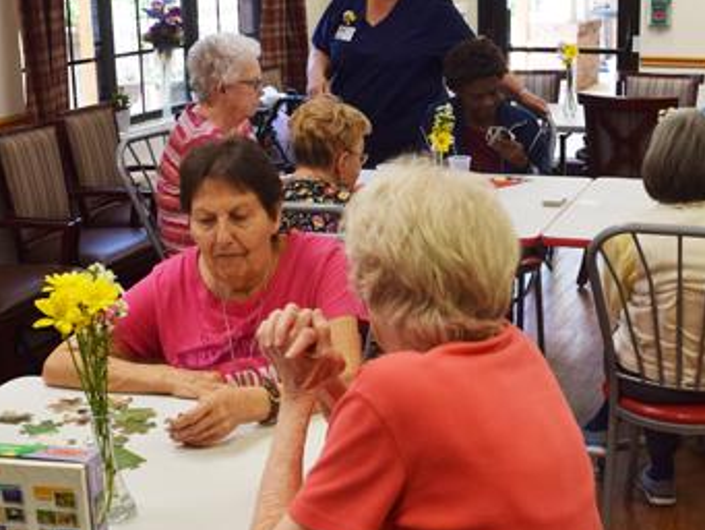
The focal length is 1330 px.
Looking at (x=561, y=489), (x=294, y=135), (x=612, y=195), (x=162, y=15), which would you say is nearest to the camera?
(x=561, y=489)

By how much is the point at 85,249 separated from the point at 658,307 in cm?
256

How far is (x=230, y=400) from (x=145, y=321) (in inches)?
17.6

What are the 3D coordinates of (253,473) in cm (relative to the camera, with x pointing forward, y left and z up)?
(202, 15, -32)

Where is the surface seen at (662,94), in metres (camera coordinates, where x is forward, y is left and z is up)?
(6.45, -1.51, 0.83)

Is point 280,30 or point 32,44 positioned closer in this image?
point 32,44

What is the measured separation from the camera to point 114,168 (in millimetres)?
5670

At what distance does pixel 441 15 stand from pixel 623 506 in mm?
2137

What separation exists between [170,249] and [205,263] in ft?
4.80

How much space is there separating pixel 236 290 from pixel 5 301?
83.4 inches

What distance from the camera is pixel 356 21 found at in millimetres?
5018

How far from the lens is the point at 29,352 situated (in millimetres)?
4985

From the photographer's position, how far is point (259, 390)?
222 cm

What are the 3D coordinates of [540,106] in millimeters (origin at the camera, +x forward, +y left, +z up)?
(4965, -702, 589)

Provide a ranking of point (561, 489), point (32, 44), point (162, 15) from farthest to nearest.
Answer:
point (162, 15) → point (32, 44) → point (561, 489)

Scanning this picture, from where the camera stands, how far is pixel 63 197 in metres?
5.35

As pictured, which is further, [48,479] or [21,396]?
[21,396]

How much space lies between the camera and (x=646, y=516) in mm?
3566

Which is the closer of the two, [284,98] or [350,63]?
[350,63]

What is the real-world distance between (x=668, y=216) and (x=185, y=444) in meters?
1.54

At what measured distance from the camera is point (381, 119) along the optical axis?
505 centimetres

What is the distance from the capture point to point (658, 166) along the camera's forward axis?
3188 millimetres

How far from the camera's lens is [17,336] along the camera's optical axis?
4639 mm
